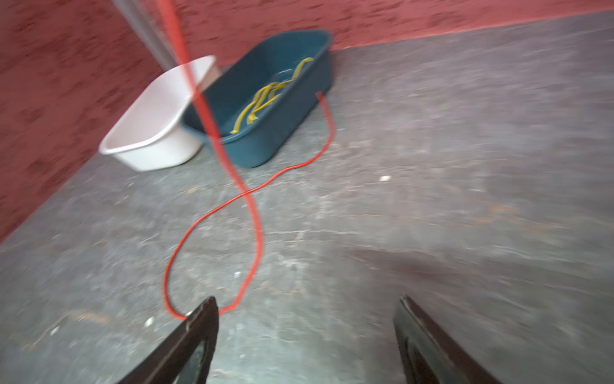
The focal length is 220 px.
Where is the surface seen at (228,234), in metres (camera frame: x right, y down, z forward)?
(-0.089, 0.054, 0.257)

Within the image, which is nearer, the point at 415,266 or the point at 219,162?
the point at 415,266

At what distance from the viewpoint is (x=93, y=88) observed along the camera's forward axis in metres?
0.548

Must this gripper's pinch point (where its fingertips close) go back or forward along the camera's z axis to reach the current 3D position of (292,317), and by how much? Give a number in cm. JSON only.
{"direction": "forward", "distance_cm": 9.2}

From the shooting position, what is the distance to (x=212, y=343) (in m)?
0.089

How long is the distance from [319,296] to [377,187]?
118 mm

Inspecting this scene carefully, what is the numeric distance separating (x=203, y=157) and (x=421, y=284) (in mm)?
347

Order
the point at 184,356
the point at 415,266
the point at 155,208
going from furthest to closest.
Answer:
the point at 155,208
the point at 415,266
the point at 184,356

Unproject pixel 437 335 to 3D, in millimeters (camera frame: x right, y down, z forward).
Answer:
(43, 45, 70)

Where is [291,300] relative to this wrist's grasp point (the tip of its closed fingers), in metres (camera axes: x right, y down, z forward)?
(-0.009, 0.046, 0.100)

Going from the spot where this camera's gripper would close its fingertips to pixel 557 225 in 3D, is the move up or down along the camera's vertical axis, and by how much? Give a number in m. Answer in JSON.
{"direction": "up", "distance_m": 0.023}

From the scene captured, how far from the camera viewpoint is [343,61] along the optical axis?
0.395 metres

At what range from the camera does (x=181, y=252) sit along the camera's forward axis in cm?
26.5

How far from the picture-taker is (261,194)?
0.278 m

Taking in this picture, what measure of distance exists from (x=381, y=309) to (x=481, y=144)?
0.185 meters

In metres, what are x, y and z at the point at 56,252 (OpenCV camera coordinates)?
(-0.397, 0.099, 0.346)

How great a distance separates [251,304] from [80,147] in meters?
0.646

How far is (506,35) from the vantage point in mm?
297

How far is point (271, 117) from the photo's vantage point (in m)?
0.269

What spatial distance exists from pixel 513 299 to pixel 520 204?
0.075m

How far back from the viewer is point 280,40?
0.392 meters

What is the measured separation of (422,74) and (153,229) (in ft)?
1.422

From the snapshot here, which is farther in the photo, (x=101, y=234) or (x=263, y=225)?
(x=101, y=234)

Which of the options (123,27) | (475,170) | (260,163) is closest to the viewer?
(475,170)

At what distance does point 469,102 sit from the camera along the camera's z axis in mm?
255

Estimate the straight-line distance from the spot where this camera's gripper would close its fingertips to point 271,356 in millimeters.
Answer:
116

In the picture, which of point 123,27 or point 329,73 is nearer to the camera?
point 329,73
